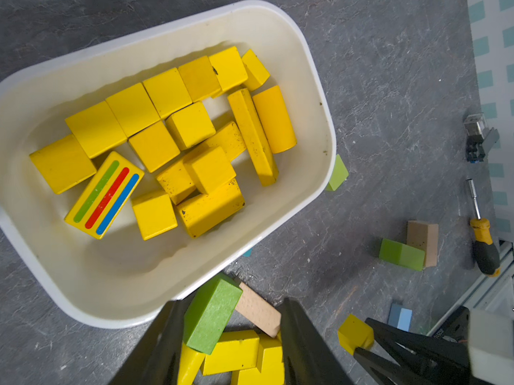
If this photo were rotated a quarter turn clockwise, which part would the striped block at 96,209 end up in, bottom or top? Return JSON. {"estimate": "top"}
If the green block at 210,309 stays put and the striped block at 96,209 is nudged so they touch, which way is the striped block at 96,209 nudged, left or right, as the camera sees it? Return JSON. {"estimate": "right"}
To set a sponge in the same half of the image as the part of the white tub at 110,280, should the robot put it in the right or left half? Return JSON. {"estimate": "left"}
